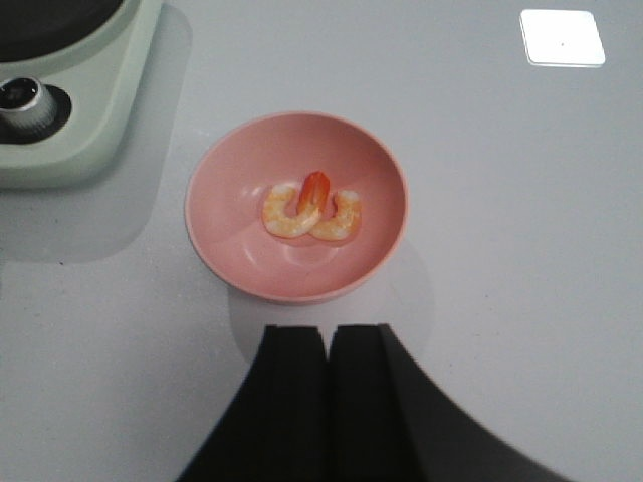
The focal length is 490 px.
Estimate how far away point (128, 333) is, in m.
0.321
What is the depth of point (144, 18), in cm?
38.2
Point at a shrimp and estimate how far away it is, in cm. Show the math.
Pixel: (336, 228)
Edges: (327, 239), (357, 194)
Apparent size = sqrt((357 - 327)**2 + (239 - 194)**2) = 54 px
Actual size ~ 3.9 cm
Depth = focal length * actual size / apparent size = 490 * 3.9 / 54 = 35.4 cm
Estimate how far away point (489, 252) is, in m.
0.347
